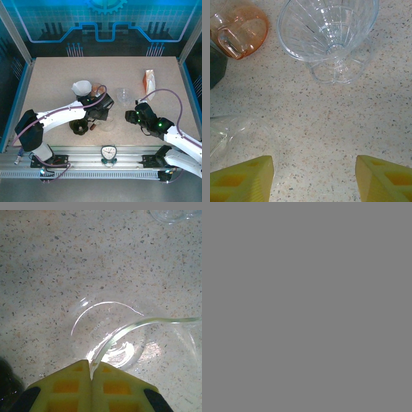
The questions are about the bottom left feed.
[INFO] depth of pixel x=80, y=285: 0.185 m
[INFO] d(pixel x=80, y=285, pixel x=61, y=238): 0.055 m
[INFO] pixel x=56, y=339 distance to camera: 0.186 m
[INFO] depth of pixel x=61, y=238: 0.177 m
[INFO] measured distance pixel x=89, y=250 to pixel x=19, y=224: 0.079 m
[INFO] estimated 3D distance, pixel x=71, y=274 to pixel x=56, y=339: 0.076 m
[INFO] pixel x=89, y=250 distance from viewpoint: 0.183 m
